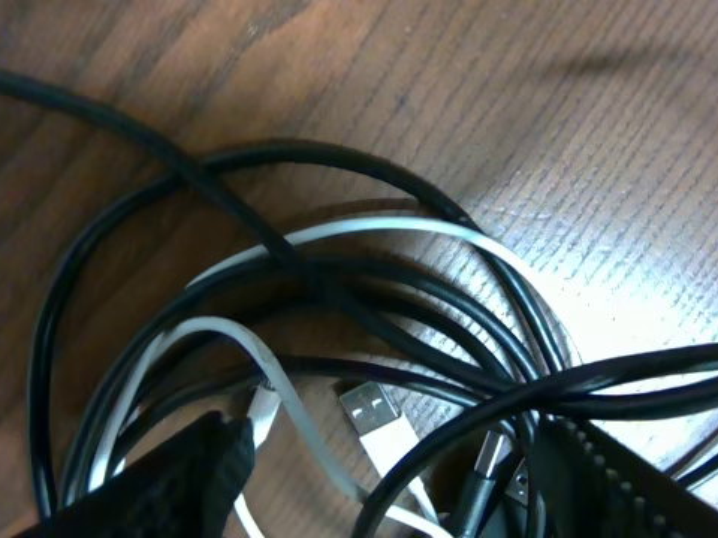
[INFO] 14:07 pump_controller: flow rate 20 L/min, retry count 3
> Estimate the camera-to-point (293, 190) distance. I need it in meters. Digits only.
0.123
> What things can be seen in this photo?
Black cables, white cables, connectors including a USB plug, a wooden surface and dark gripper fingers
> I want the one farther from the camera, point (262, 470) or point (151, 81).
point (262, 470)
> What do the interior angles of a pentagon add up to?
The interior angles of a pentagon add up to 540 degrees.
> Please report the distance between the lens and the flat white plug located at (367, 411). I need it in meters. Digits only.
0.134
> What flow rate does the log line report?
The log line reports a flow rate of 20 L/min.
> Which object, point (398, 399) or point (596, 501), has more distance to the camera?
point (398, 399)
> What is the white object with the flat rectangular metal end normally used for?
Charging devices or transferring data
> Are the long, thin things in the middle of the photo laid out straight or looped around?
They are looped around and tangled together.
